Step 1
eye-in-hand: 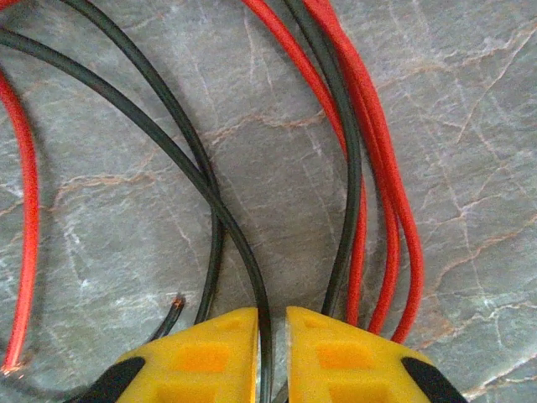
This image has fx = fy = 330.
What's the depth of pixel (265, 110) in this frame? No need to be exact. 84 mm.
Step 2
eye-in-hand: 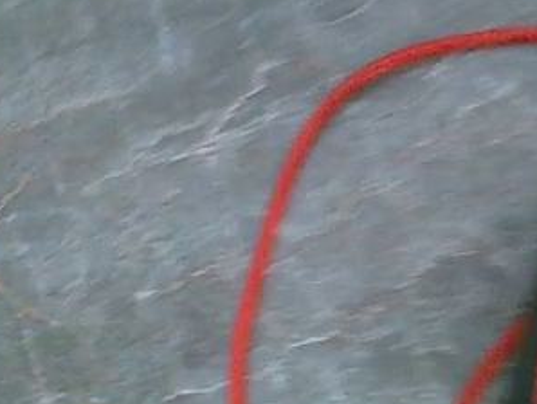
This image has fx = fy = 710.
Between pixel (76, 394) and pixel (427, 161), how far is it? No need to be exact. 105 mm.
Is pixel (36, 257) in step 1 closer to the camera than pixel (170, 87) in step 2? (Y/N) Y.
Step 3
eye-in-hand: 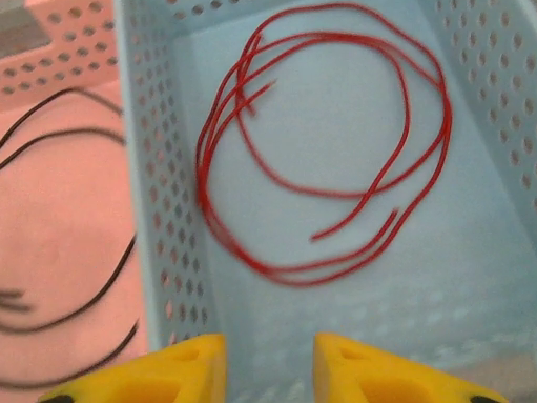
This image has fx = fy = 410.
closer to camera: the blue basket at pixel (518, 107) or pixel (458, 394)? Pixel (458, 394).
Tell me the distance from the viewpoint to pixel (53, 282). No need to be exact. 280 mm.
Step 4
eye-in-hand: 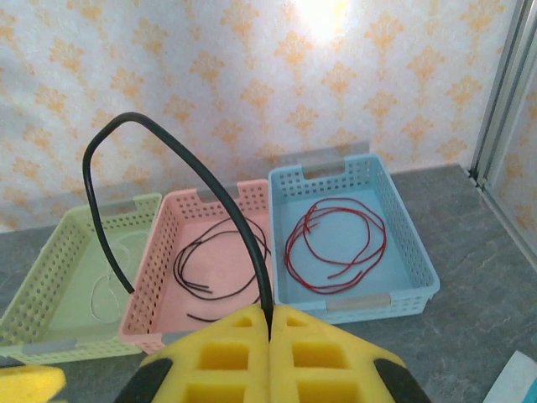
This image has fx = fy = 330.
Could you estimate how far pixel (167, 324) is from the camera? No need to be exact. 521 mm.
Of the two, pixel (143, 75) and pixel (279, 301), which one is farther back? Pixel (143, 75).
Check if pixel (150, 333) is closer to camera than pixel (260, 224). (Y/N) Y.
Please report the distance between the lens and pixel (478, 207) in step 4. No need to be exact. 579 mm.
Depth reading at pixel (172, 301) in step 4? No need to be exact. 550 mm.
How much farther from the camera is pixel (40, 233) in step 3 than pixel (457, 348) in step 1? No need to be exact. 196 mm.
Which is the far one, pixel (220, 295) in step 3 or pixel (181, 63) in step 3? Pixel (181, 63) in step 3.
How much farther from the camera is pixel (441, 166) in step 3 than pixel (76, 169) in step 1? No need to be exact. 169 mm.
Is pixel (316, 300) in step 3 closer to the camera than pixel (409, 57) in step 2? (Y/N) N.
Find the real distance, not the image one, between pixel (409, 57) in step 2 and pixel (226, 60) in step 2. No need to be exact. 45 mm.
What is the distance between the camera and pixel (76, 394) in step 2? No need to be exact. 180 mm.
